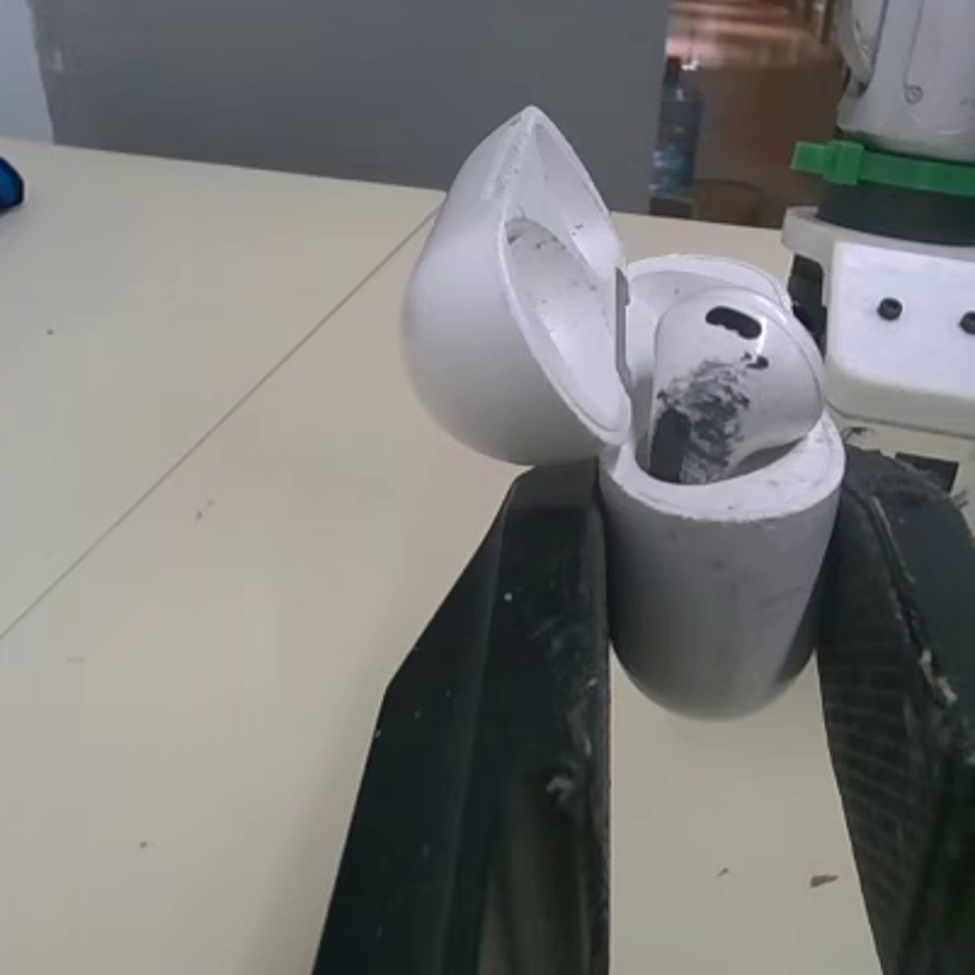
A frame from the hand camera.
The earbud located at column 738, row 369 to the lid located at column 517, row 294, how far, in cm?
1.9 cm
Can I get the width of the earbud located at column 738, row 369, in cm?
1.4 cm
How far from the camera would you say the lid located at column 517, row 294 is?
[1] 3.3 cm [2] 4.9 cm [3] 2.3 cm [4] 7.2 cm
4
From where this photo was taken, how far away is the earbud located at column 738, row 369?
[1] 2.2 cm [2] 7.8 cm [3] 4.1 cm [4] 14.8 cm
2
